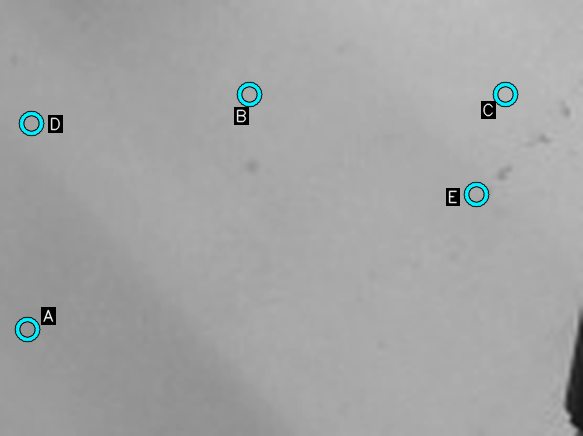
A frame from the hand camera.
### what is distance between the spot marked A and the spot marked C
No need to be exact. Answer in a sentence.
The direct distance between the spot marked A and the spot marked C works out to 174mm.

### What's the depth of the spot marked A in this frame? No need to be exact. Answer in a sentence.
Judging by eye, the spot marked A is 286mm from the camera.

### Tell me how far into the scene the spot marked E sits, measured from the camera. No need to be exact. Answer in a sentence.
From the viewpoint of this photo, the spot marked E is 313mm away.

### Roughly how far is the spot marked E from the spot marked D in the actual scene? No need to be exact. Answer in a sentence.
Between the spot marked E and the spot marked D, the distance is 146mm.

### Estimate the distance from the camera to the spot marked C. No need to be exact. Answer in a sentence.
The spot marked C appears at a camera distance of 318mm.

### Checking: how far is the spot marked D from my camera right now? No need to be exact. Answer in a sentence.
The distance from the camera to the spot marked D is 291mm.

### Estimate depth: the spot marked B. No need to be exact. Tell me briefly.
The spot marked B is at a depth of 304mm.

